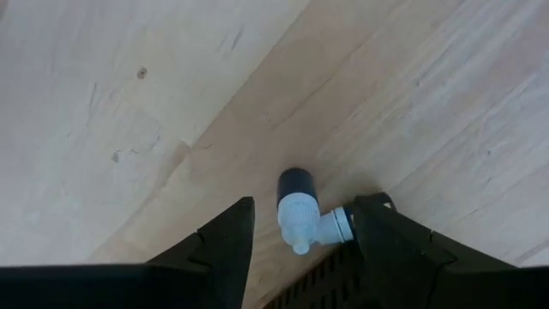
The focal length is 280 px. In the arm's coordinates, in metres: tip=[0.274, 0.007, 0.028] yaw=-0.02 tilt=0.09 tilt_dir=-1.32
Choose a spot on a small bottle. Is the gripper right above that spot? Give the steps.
Small bottle: pixel (297, 206)
Where the gripper would land: (302, 205)
Error right in the image ≈ -0.002 m
Error up in the image ≈ 0.000 m
Image right, in the arm's axes = (cos(yaw), sin(yaw)) = (cos(-0.02), sin(-0.02)) = (1.000, -0.020)
Image up, in the arm's axes = (-sin(yaw), cos(yaw)) = (0.020, 1.000)
Move = error right × image right + error up × image up = -0.002 × (1.000, -0.020) + 0.000 × (0.020, 1.000) = (-0.002, 0.000) m
Goal = tip + move = (0.274, 0.007) + (-0.002, 0.000) = (0.272, 0.007) m
Distance to move = √((-0.002)² + 0.000²) = 0.002 m
Lined up (within 0.02 m)? 0.002 < 0.02, so yes
